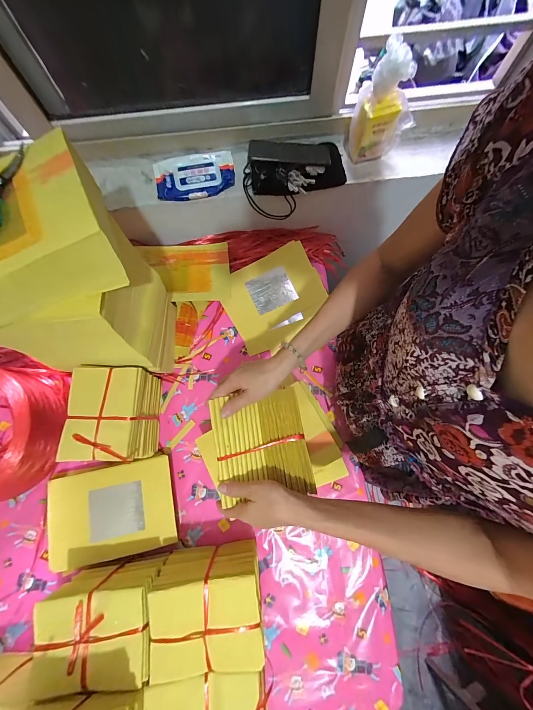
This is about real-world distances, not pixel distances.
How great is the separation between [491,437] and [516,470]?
0.95 inches

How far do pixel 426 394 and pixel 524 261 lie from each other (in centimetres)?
12.3

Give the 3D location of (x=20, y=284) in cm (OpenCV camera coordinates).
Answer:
(-27.9, -8.0, 32.0)

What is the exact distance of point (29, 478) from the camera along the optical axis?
56.1cm

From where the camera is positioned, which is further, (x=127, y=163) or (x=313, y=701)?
(x=127, y=163)

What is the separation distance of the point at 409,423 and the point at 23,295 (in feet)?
1.51

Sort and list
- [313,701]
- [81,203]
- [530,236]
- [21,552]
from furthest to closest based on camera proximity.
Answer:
[21,552]
[313,701]
[81,203]
[530,236]

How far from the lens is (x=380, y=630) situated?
514 mm

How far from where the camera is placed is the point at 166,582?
44.3 cm

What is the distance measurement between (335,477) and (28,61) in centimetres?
94.2

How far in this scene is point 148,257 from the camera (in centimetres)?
68.8

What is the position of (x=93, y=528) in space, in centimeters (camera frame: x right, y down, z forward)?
(-32.7, 32.8, 53.3)

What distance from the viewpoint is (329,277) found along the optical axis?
70.3 cm

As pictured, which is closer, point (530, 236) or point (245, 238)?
point (530, 236)

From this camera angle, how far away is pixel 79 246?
1.045 ft

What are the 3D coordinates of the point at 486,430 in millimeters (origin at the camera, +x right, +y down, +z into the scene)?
(161, 55, 206)

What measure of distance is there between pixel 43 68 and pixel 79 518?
2.723ft

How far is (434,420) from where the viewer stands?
249 millimetres

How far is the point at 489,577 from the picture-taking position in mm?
287

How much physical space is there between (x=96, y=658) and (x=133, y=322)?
0.49 metres

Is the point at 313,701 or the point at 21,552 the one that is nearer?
the point at 313,701

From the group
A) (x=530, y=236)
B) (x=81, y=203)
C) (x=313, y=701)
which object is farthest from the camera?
(x=313, y=701)

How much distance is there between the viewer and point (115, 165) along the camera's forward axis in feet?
2.04
